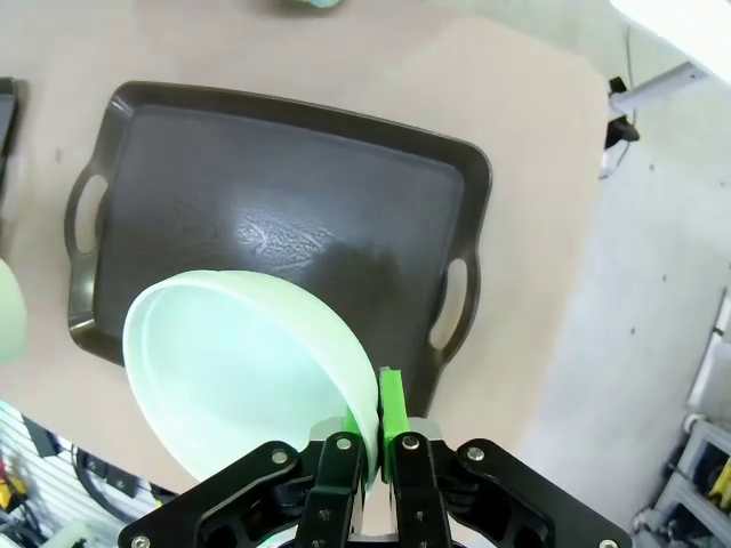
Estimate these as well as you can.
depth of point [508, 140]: 0.37 meters
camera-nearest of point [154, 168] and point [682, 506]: Point [154, 168]
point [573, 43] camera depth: 1.17 meters
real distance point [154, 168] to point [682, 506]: 2.01 meters
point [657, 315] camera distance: 1.32 meters
